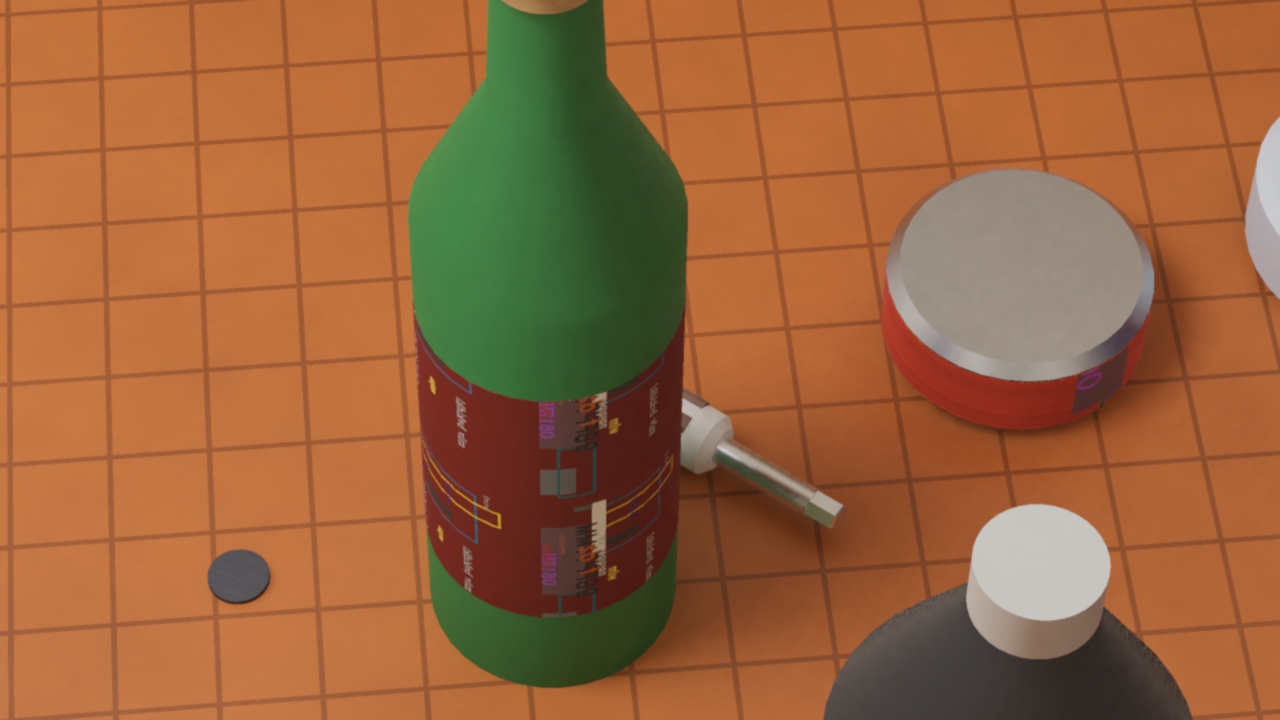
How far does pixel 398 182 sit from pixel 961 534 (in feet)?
0.747

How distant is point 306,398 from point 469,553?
0.425 feet

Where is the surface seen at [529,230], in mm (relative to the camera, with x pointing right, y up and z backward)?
(-29, 34, -1036)

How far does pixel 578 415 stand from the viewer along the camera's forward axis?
3.563 feet

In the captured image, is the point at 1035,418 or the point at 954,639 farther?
the point at 1035,418

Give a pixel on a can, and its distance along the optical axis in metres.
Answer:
[1016,299], 1.245 metres

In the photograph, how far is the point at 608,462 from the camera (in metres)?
1.110

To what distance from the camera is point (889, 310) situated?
125.7 centimetres

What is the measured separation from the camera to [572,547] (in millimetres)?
1139

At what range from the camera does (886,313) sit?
1.263 m

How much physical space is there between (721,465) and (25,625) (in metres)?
0.220

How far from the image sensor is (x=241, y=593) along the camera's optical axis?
1.217 meters

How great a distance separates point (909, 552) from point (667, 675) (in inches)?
3.46

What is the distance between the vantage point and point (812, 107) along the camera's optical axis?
1336 millimetres

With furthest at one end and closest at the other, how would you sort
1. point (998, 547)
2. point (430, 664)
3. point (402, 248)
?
1. point (402, 248)
2. point (430, 664)
3. point (998, 547)

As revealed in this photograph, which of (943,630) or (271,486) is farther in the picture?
(271,486)

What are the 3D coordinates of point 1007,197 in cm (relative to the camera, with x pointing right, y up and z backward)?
(11.8, 5.2, -126.9)

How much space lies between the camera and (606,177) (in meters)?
1.034
